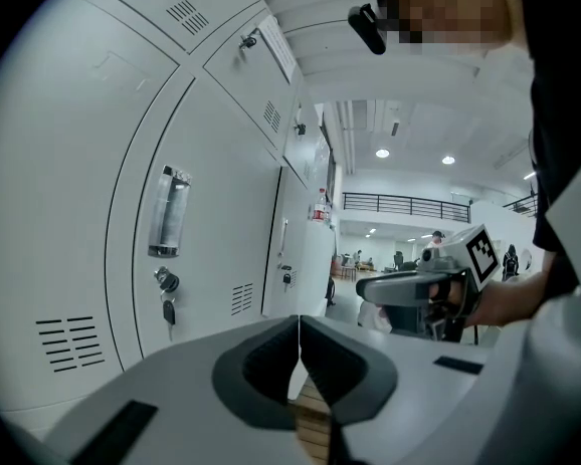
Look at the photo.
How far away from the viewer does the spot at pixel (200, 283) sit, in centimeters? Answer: 21.3 centimeters
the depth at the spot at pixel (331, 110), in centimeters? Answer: 361.7 centimeters
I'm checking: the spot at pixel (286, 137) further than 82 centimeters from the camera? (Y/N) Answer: N
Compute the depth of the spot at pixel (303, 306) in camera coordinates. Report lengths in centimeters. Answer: 71.0 centimeters
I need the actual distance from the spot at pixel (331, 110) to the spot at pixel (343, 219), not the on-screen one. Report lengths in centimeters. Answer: 388.4 centimeters
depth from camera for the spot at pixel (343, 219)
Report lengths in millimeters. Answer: 5932 millimeters
